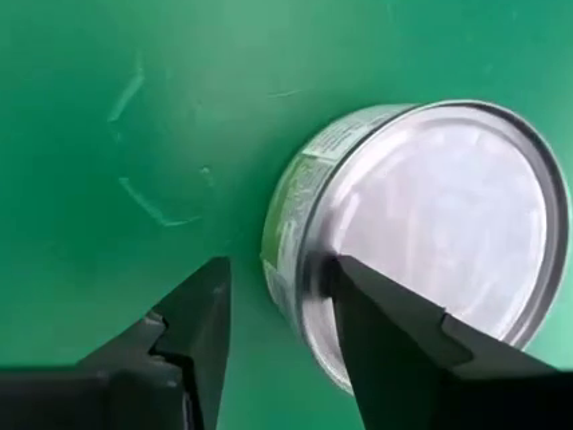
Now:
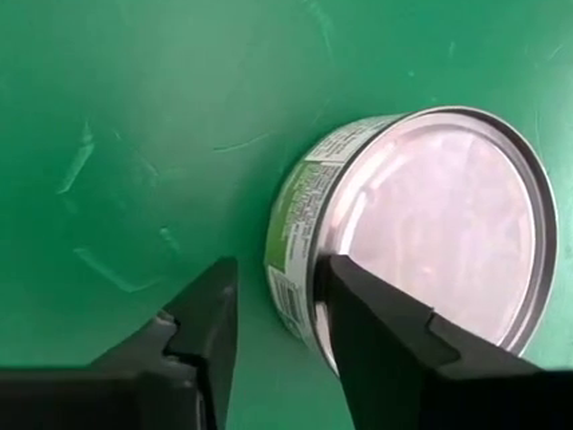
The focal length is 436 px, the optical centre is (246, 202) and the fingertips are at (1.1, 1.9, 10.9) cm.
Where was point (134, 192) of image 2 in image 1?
[179, 129]
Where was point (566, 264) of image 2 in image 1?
out of view
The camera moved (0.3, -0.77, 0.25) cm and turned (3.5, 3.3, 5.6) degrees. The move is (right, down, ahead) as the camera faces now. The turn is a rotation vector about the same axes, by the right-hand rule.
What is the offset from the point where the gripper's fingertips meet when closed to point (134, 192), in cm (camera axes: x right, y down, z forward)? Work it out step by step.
Same point in image 1: (179, 129)
Lens distortion: small
Without the rotation = (179, 129) rotated by (-3.5, -3.3, -5.6) degrees = (148, 164)
Parallax in y = 164 - 192 = -28 px
Pixels from centre = 164 - 202 = -38 px
Depth = (focal length * move down - pixels from centre * move ahead) / parallax = (436 * (-0.77) - (-38) * 0.25) / (-28) = (-335.72 - (-9.5)) / (-28) = -326.22 / (-28) = 11.7 cm
Right of the camera = (x - centre x) * depth / focal length = (134 - 246) * 11.7 / 436 = -3.0 cm
Down from the camera = (y - centre y) * depth / focal length = (192 - 202) * 11.7 / 436 = -0.3 cm
Offset = (right, down, depth) - fingertips = (-3.0, -0.3, 11.7) - (1.1, 1.9, 10.9) = (-4.1, -2.2, 0.8) cm
Between the fingers? maybe
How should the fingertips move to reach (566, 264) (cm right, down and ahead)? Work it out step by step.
Same point in image 1: out of view, so can't triangulate
Estimated depth: about 16.8 cm
Right of the camera: about 12.5 cm
Down from the camera: about 2.4 cm
Offset = (right, down, depth) - fingertips = (12.5, 2.4, 16.8) - (1.1, 1.9, 10.9) = (11.4, 0.5, 5.9) cm
Between the fingers? no
